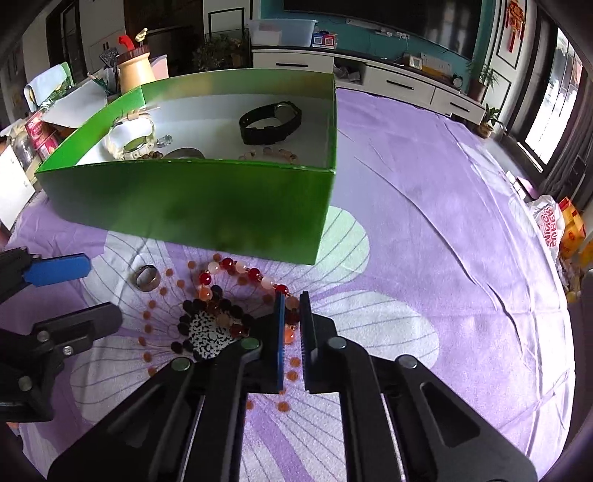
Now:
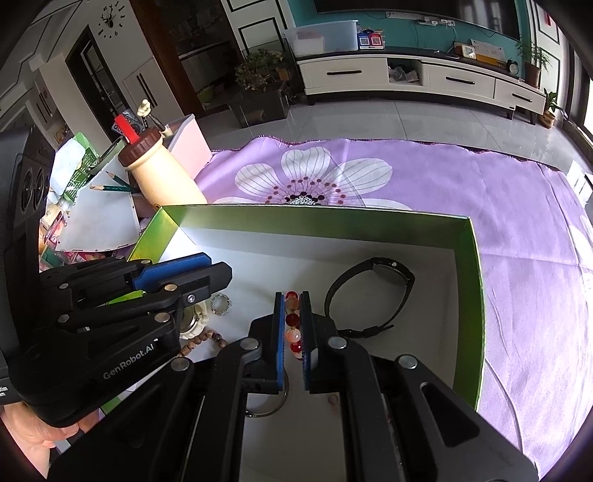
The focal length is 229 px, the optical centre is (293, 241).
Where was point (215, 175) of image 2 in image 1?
hidden
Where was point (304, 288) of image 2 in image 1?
[225, 129]
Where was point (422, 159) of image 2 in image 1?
hidden
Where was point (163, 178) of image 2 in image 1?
[140, 78]
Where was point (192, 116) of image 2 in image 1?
[164, 56]
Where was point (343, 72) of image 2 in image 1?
[291, 65]
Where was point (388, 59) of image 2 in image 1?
[335, 59]
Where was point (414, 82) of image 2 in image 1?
[356, 81]
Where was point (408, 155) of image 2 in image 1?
hidden
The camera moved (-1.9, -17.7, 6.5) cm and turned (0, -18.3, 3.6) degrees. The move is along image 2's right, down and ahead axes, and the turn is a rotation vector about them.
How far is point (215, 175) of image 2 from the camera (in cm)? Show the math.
In image 1: hidden, so can't triangulate
Depth by eye ≈ 35.2 cm
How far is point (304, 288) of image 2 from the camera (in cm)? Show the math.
In image 1: (225, 129)
Lens distortion: too large to triangulate
Depth by eye ≈ 19.8 cm
